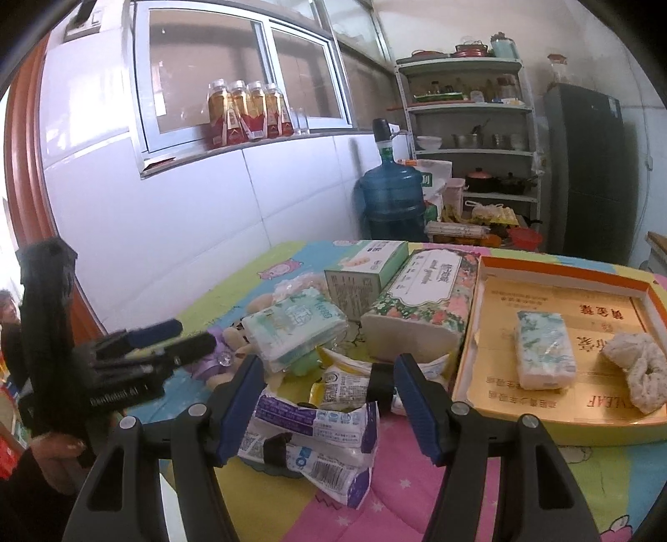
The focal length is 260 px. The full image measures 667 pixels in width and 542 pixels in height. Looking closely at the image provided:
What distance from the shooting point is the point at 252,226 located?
58.4 cm

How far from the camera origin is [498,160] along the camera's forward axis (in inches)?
60.76

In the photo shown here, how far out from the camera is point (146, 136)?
14.43 inches

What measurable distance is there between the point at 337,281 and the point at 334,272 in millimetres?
11

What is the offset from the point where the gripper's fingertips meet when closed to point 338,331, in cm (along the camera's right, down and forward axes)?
(0.5, -0.2, 8.5)

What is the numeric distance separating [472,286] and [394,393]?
0.13 m

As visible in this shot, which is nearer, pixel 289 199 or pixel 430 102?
pixel 289 199

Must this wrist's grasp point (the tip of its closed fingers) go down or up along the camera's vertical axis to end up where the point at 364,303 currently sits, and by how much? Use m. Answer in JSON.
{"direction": "up", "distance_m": 0.024}

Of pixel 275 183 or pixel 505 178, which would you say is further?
pixel 505 178

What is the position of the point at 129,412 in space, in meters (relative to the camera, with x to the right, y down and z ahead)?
(-0.247, 0.149, 0.215)

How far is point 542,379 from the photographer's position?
0.445 feet

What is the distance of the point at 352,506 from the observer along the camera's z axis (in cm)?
11.4

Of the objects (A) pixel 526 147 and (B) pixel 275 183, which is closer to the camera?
(B) pixel 275 183

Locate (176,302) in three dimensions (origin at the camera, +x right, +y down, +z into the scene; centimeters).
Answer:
(-29.9, 2.2, 43.1)

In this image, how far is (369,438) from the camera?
146 mm

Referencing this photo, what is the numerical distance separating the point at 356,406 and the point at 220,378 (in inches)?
4.76

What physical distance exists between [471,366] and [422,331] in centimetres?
5.9

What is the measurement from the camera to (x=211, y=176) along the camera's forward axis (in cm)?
46.5

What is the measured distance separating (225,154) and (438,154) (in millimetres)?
1870

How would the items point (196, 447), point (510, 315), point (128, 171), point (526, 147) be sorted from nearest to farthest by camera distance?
1. point (196, 447)
2. point (510, 315)
3. point (128, 171)
4. point (526, 147)

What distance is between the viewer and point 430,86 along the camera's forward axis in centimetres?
148.6

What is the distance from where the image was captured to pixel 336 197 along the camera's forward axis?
0.89m

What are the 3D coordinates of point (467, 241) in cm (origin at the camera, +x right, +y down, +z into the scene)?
(53.2, -19.6, 88.7)

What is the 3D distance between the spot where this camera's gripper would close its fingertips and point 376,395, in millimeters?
66

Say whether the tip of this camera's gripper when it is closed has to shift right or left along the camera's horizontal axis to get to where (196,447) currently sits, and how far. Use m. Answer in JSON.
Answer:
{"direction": "left", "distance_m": 0.039}

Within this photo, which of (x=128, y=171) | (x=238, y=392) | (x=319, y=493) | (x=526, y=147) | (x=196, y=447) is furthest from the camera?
(x=526, y=147)

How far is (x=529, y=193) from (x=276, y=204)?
1859 millimetres
